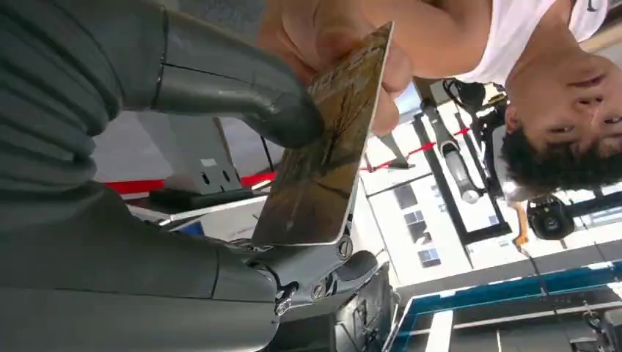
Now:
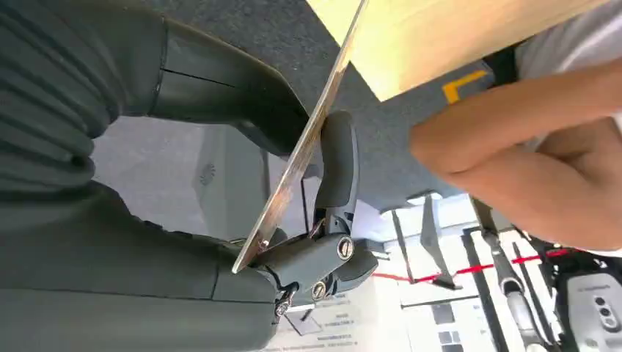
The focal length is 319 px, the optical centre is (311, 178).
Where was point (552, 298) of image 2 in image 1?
[482, 150]
